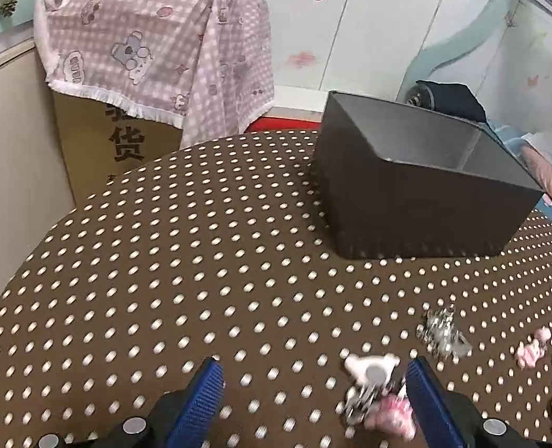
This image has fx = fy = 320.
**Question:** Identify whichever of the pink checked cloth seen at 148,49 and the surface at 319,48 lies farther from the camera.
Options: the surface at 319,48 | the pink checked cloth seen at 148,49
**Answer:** the surface at 319,48

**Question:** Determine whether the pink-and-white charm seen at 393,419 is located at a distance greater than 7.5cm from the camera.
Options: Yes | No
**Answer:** Yes

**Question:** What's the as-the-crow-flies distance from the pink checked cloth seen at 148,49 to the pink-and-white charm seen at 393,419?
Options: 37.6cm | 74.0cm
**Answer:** 74.0cm

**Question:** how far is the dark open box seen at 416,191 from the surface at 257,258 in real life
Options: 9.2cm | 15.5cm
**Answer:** 9.2cm

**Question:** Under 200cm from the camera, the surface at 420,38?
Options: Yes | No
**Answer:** Yes

